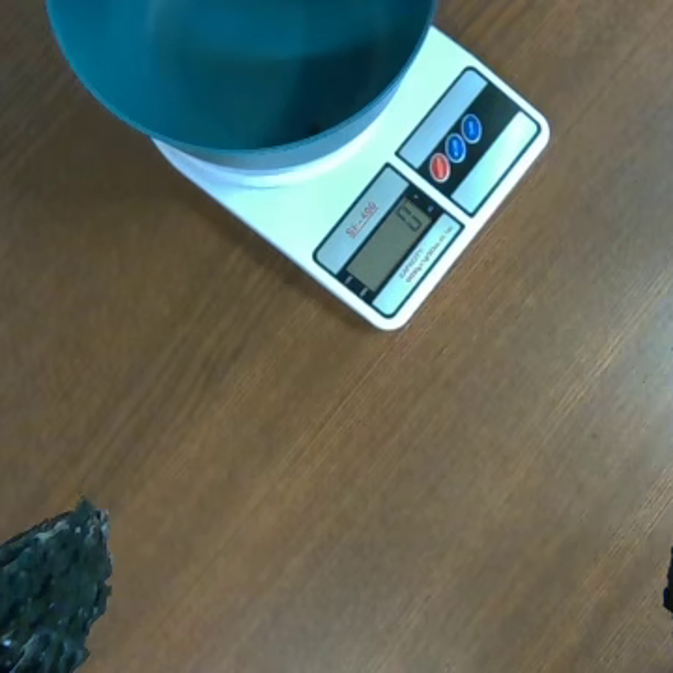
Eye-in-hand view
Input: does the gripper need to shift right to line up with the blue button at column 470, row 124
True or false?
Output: true
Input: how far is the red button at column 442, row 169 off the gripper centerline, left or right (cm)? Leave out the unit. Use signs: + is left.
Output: -2.4
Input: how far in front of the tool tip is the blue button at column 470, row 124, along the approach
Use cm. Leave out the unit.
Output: 28.5
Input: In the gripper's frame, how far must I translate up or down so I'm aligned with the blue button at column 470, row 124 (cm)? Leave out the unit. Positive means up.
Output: 3.0
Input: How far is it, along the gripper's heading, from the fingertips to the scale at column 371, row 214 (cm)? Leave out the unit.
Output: 25.6
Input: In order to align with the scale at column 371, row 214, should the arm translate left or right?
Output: left
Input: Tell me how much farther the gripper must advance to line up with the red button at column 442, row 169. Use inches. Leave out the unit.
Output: 10.7
